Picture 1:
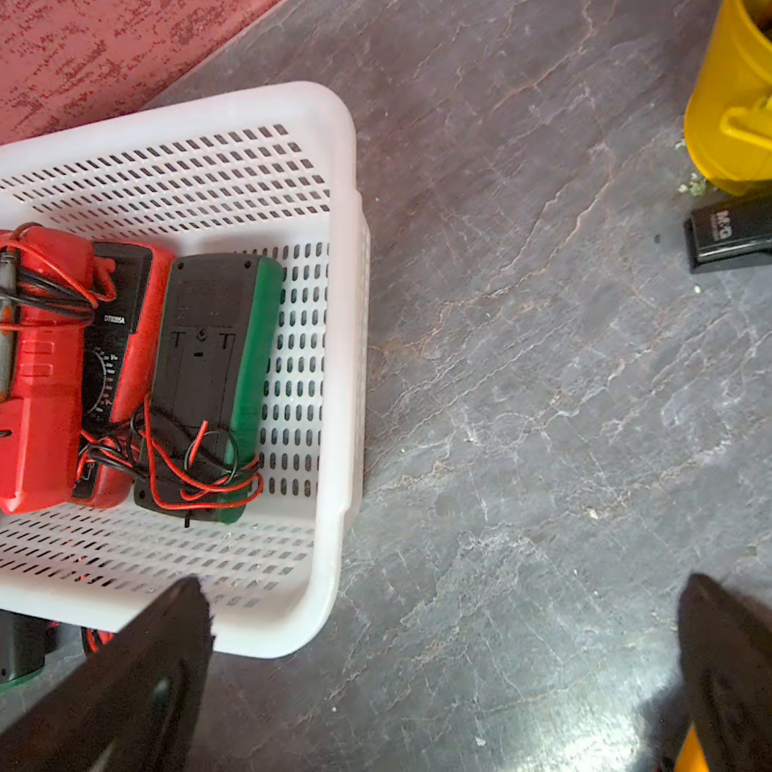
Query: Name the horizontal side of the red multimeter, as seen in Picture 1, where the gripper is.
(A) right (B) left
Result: A
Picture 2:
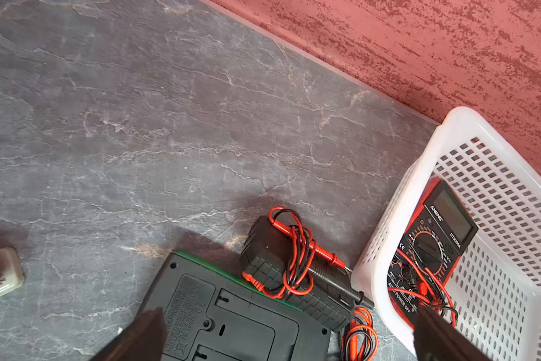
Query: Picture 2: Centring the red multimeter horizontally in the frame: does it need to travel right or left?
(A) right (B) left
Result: B
